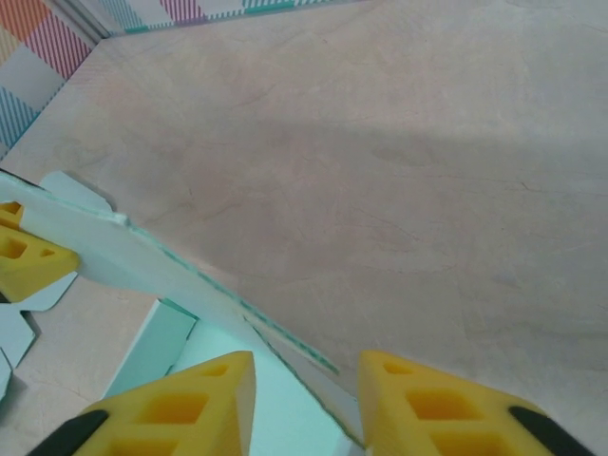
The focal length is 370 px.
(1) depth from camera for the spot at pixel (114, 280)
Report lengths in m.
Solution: 0.22 m from the camera.
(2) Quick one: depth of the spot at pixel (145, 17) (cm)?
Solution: The camera is 65 cm from the spot at pixel (145, 17).
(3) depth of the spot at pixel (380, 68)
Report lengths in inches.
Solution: It's about 13 in away.
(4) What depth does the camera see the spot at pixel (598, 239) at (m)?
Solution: Depth: 0.19 m.
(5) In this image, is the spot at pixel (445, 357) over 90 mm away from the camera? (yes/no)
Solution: Yes.
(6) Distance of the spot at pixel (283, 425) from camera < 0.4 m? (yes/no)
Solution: Yes.
